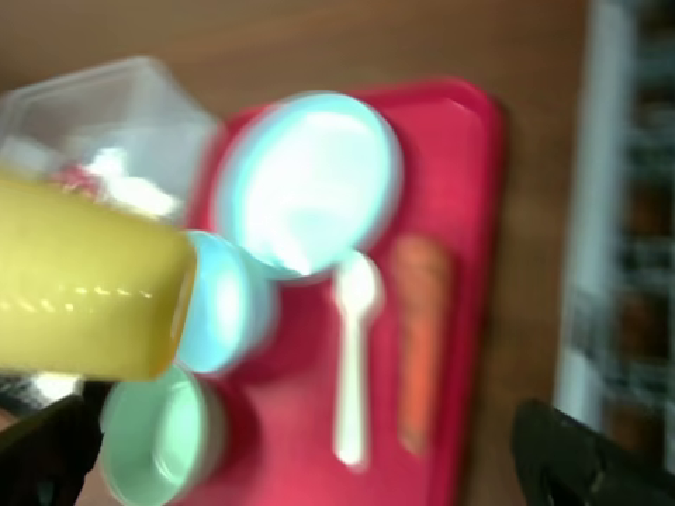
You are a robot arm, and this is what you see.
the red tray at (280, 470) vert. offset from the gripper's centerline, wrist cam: 0.233 m down
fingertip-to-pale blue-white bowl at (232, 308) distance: 0.290 m
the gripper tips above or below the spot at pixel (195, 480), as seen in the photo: above
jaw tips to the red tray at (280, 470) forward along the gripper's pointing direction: 0.182 m
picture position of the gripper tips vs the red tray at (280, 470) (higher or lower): higher
